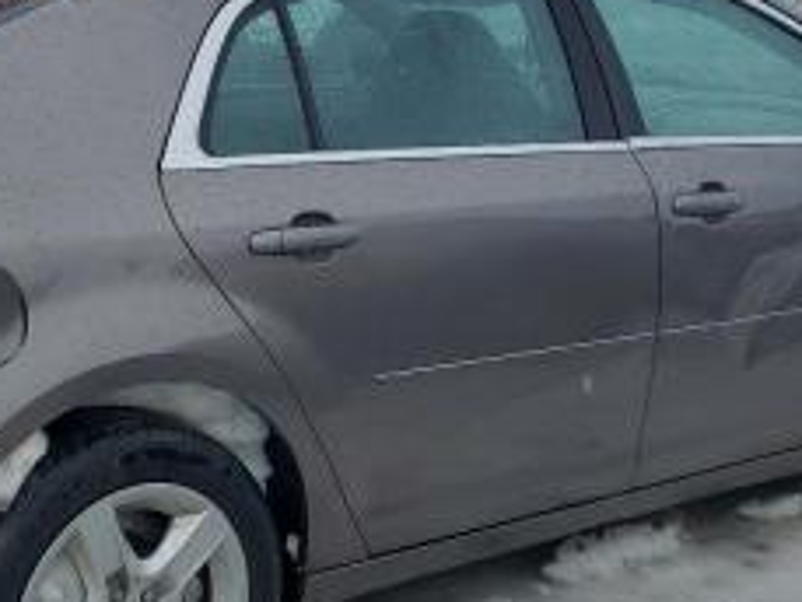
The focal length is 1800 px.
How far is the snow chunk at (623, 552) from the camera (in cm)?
442.2
